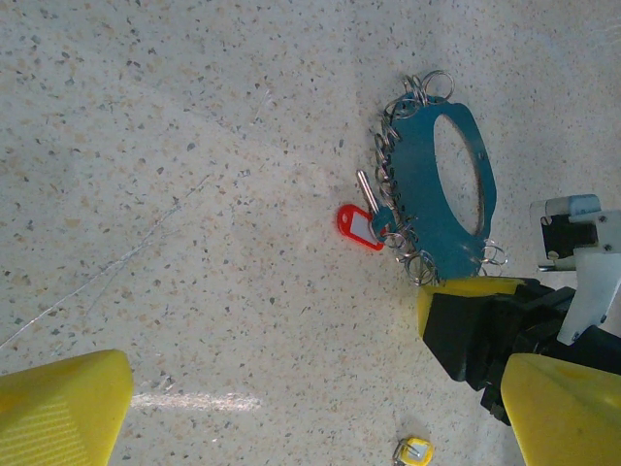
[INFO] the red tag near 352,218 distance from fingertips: 16.0 cm.
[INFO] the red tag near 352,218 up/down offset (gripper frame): Down by 3.1 cm.
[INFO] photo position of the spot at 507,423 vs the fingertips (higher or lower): Lower.
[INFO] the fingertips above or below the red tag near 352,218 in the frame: Below.
